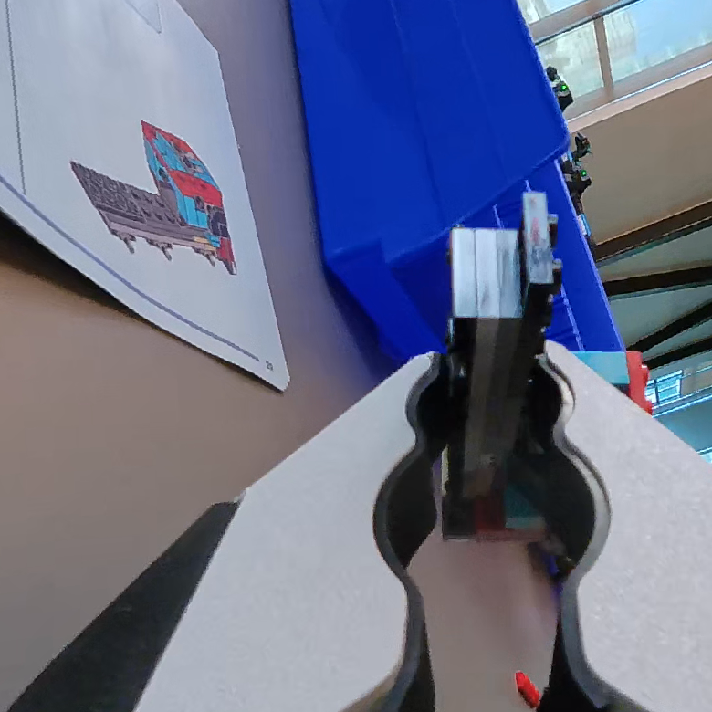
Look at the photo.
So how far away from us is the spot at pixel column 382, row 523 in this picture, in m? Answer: ~0.091 m
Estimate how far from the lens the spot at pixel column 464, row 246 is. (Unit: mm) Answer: ~112 mm
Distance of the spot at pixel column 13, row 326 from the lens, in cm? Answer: ~14.1 cm
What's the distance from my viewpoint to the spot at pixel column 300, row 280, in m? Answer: ~0.274 m
